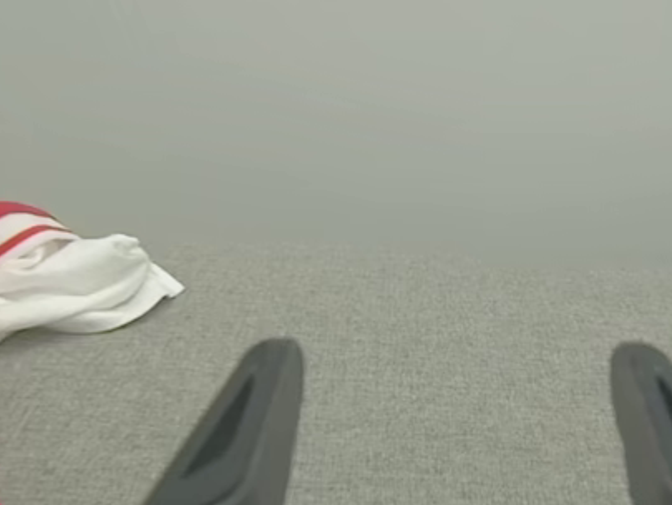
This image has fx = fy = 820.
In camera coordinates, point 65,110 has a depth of 727 millimeters.
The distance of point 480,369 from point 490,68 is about 394 millimeters.
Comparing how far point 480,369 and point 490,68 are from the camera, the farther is point 490,68.
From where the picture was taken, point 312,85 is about 686 millimeters away.
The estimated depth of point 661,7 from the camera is 613 millimeters.
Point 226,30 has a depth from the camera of 674 millimeters.
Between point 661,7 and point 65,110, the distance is 492 millimeters.
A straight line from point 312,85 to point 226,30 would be 77 millimeters long.
